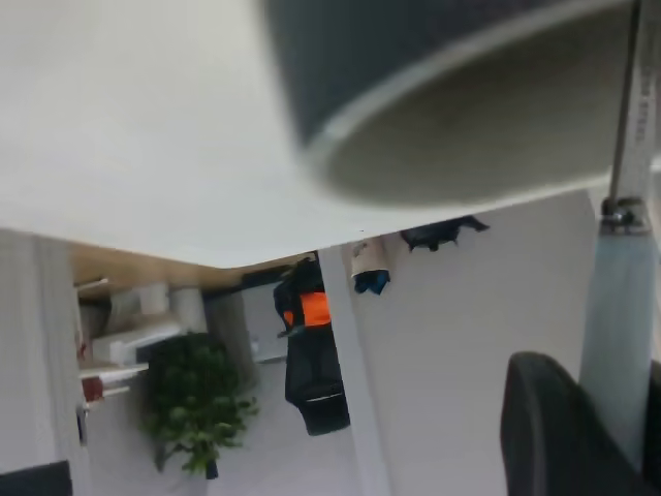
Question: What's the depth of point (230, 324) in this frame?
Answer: about 426.3 cm

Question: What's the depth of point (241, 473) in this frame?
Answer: about 414.4 cm

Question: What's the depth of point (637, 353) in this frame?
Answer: about 9.8 cm

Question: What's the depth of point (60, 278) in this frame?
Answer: about 160.9 cm

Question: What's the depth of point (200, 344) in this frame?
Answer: about 404.4 cm

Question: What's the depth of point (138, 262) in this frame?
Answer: about 309.5 cm

